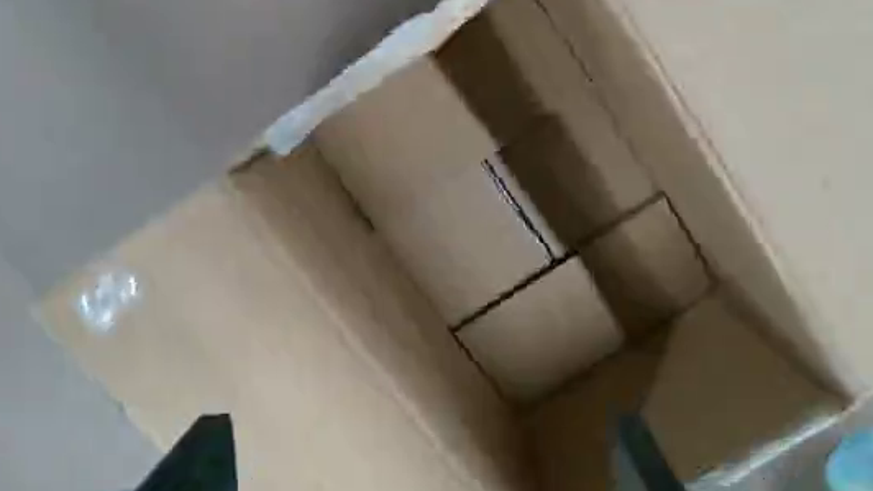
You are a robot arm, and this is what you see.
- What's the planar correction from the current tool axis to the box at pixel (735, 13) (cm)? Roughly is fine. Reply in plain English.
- The in-plane displacement from the gripper axis to the box at pixel (735, 13) amounts to 15cm right and 13cm up.
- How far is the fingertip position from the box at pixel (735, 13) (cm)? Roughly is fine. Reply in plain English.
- The distance from the fingertips to the box at pixel (735, 13) is 26cm.
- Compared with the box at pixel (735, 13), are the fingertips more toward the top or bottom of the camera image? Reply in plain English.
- The fingertips are nearer the bottom of the camera image than the box at pixel (735, 13).
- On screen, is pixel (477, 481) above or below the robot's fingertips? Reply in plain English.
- In the image, pixel (477, 481) is below the robot's fingertips.
